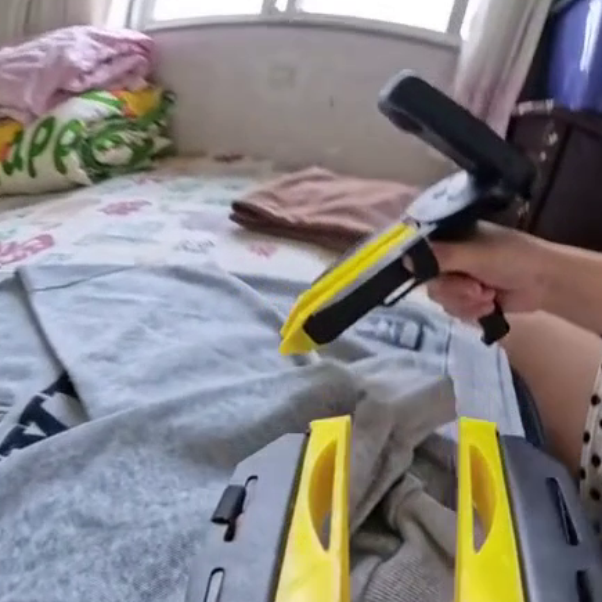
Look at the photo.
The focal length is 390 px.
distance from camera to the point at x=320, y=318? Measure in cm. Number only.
25.6

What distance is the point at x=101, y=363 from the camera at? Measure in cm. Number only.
37.2

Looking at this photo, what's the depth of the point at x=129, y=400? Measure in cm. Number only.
32.7

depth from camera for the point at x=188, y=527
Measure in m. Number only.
0.227

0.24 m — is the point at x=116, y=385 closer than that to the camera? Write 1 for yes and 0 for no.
0

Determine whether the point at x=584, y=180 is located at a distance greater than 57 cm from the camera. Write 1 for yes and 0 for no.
1

